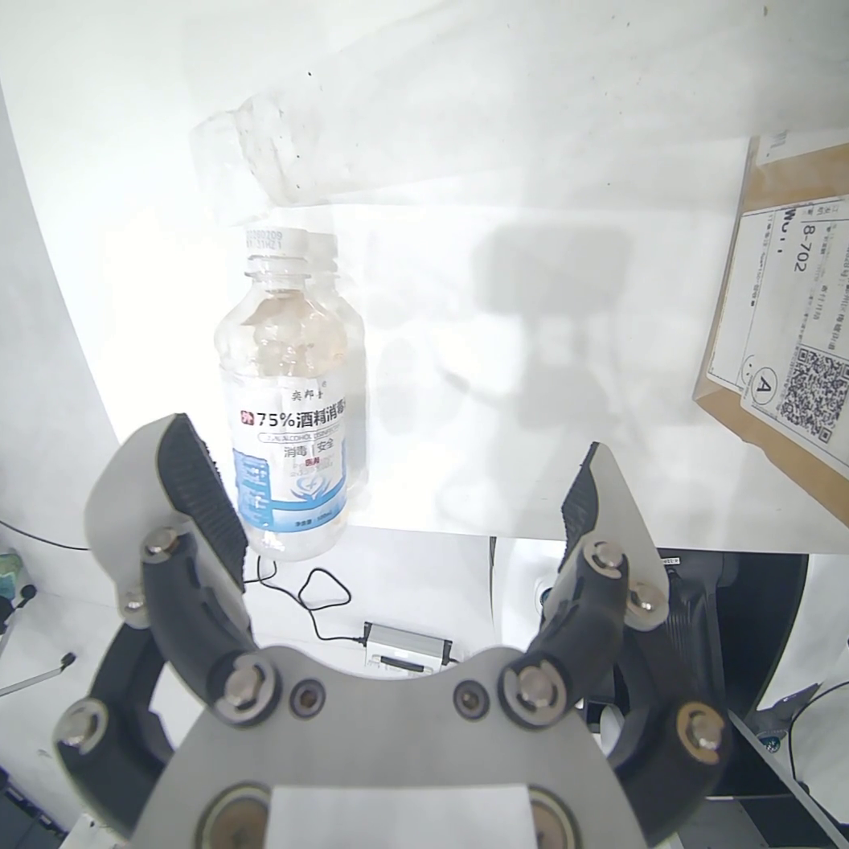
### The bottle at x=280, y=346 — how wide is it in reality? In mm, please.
Maybe 60 mm.

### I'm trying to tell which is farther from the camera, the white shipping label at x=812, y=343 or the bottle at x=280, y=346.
Farther: the bottle

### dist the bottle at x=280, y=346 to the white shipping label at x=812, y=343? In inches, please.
Around 8.0 in.

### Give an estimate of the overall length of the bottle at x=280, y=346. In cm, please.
Roughly 17.7 cm.

